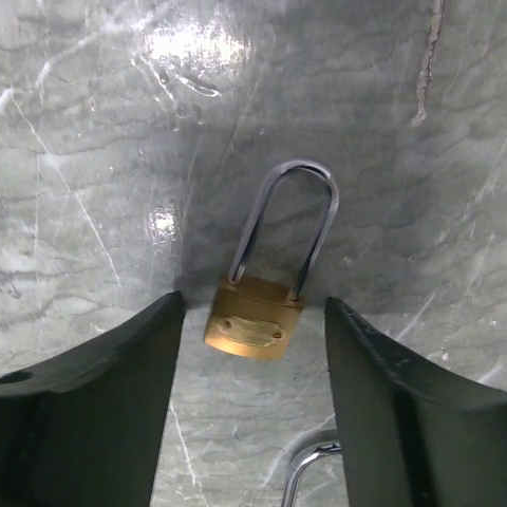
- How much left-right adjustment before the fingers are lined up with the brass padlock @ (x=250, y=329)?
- 1mm to the left
